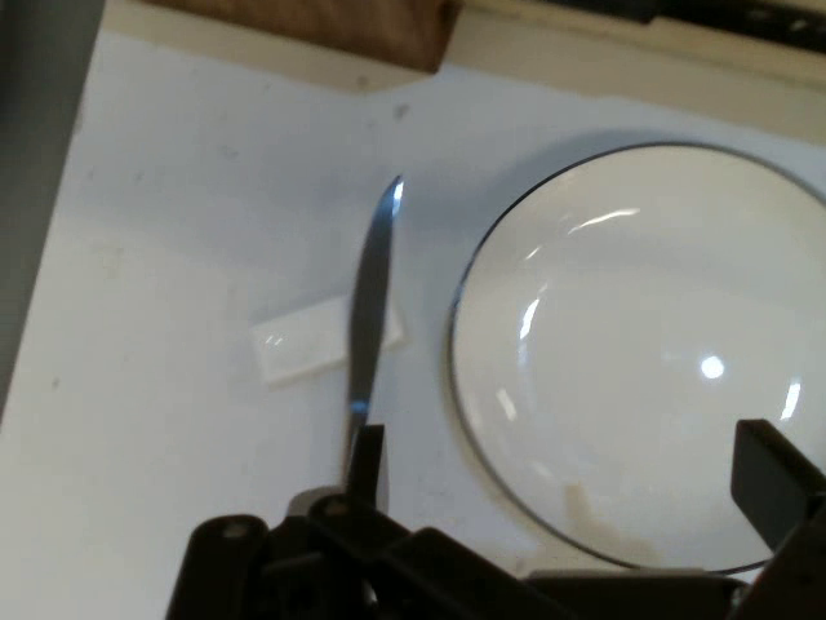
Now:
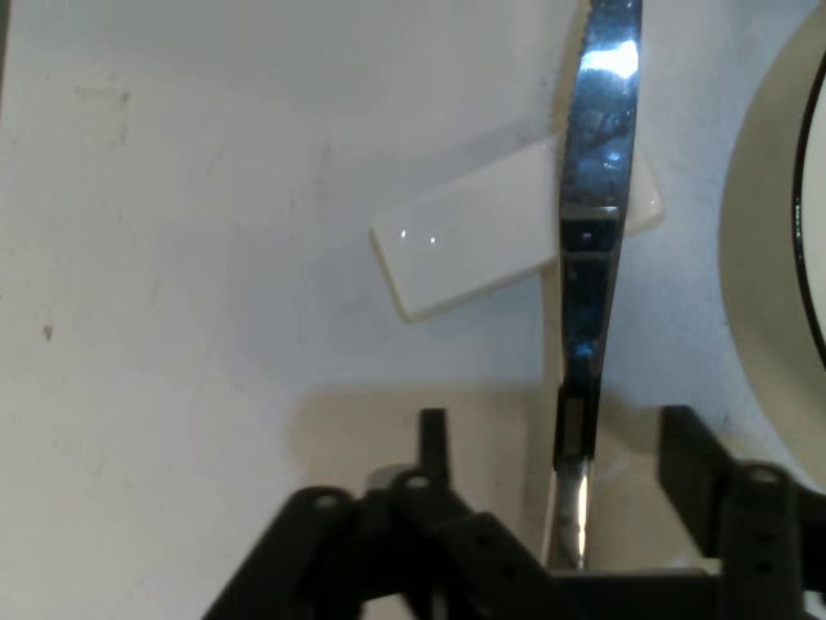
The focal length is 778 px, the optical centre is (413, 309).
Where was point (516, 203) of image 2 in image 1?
[327, 327]
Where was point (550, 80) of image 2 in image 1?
[357, 263]
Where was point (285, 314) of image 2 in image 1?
[196, 382]
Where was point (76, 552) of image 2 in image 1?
[48, 522]
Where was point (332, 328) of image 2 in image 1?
[222, 392]
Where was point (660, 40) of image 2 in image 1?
[415, 248]
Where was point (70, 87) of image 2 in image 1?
[89, 241]
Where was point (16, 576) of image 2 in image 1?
[7, 536]
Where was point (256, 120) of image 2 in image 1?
[194, 270]
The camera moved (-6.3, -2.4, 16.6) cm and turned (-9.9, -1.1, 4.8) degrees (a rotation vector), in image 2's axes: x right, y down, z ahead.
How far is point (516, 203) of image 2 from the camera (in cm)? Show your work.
Same point in image 1: (327, 327)
Lens distortion: small
With the camera's turn undone = (327, 327) rotated by (9.9, 1.1, -4.8) degrees = (337, 199)
Disparity in x = 337 - 516 = -179 px
Pixels from centre = 337 - 413 = -76 px
Depth = (focal length * move right - pixels from centre * move ahead) / disparity = (778 * (-6.3) - (-76) * 16.6) / (-179) = (-4901.4 - (-1261.6)) / (-179) = -3639.8 / (-179) = 20.3 cm
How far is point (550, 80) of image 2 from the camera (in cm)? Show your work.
Same point in image 1: (357, 263)
Lens distortion: small
With the camera's turn undone = (357, 263) rotated by (9.9, 1.1, -4.8) degrees = (361, 130)
Disparity in x = 361 - 550 = -189 px
Pixels from centre = 361 - 413 = -52 px
Depth = (focal length * move right - pixels from centre * move ahead) / disparity = (778 * (-6.3) - (-52) * 16.6) / (-189) = (-4901.4 - (-863.2)) / (-189) = -4038.2 / (-189) = 21.4 cm
